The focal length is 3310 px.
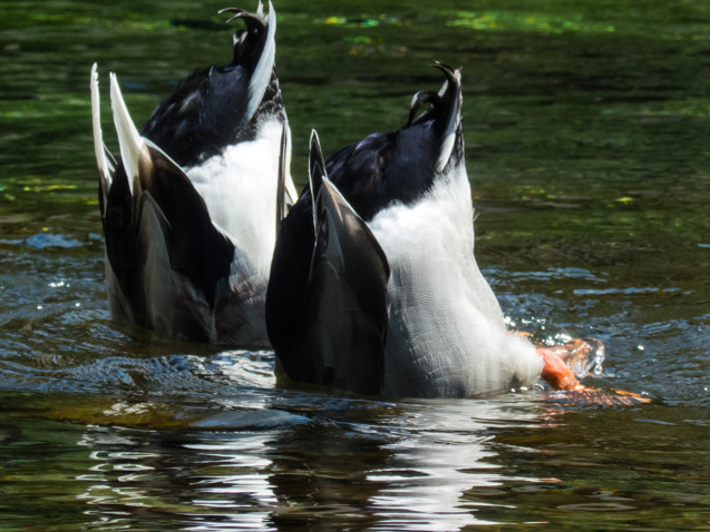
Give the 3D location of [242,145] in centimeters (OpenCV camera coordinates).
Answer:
(-32, -35, 946)

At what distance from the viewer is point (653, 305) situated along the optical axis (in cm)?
1071

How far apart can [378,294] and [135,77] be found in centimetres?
968

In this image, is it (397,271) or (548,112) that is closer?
(397,271)

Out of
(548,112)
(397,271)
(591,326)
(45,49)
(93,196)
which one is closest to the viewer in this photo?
(397,271)

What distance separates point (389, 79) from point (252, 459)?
35.4 ft

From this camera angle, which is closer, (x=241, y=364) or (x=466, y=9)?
(x=241, y=364)

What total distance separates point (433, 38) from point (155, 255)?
11.2m

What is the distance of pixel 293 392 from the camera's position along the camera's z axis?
8677 millimetres

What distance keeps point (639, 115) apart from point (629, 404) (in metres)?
7.87

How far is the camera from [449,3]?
75.7 feet

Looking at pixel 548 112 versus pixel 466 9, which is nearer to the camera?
pixel 548 112

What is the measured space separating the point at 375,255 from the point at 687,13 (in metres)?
14.4

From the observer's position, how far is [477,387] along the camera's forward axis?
868cm

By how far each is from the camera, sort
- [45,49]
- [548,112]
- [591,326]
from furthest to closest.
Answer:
[45,49] → [548,112] → [591,326]

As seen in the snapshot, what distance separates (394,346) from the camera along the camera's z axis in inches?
332

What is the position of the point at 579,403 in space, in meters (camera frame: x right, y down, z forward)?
(0.59, 0.36, 8.72)

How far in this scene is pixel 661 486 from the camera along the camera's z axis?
6980mm

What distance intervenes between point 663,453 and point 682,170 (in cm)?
675

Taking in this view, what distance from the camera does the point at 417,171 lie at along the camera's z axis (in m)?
8.33

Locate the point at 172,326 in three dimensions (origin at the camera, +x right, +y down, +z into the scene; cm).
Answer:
(-54, 18, 973)

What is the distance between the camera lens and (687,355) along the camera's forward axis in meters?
9.75

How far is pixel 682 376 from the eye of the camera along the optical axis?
9.38 metres
